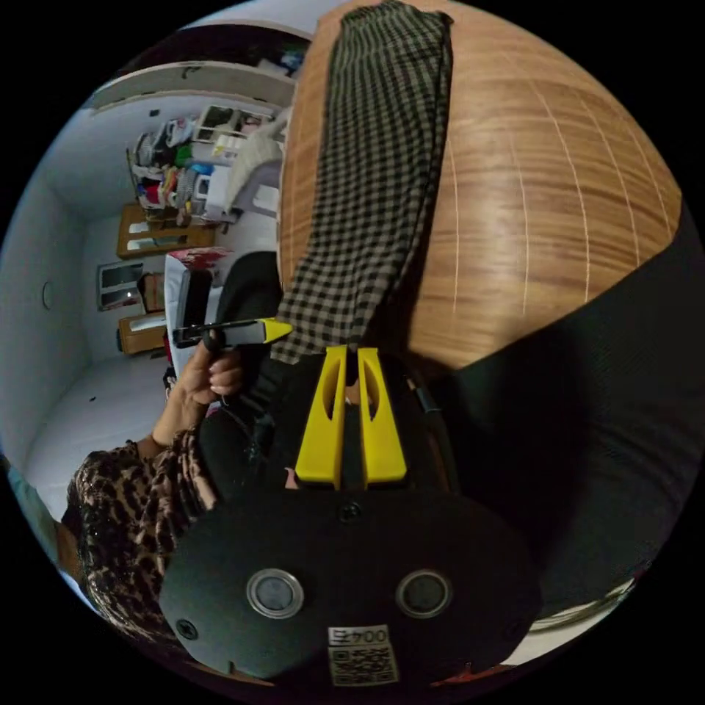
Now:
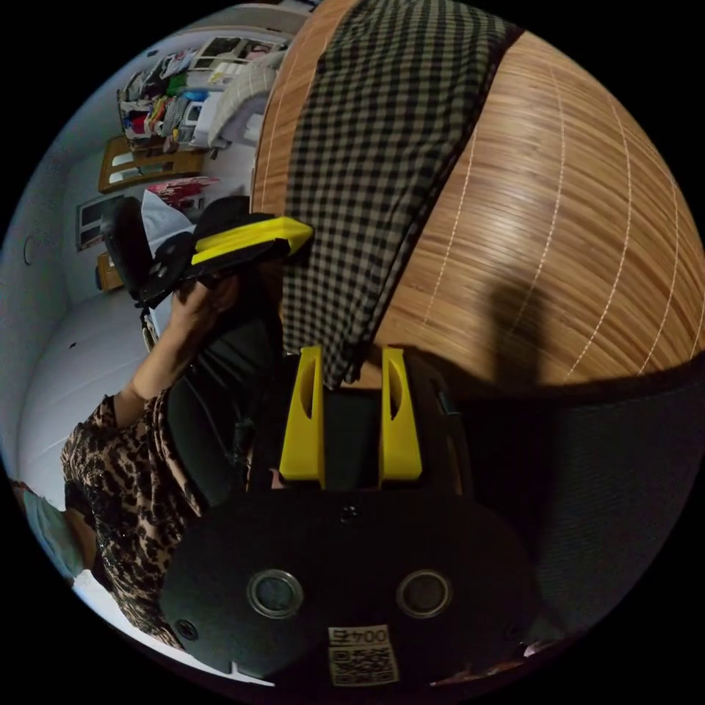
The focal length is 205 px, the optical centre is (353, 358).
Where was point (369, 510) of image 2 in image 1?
on the gripper
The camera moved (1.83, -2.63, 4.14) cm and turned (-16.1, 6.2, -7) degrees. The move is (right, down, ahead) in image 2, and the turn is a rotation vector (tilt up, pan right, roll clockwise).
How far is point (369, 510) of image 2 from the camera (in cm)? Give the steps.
Same point in image 1: it moves with the camera, so can't triangulate
Depth by eye ≈ 4.6 cm
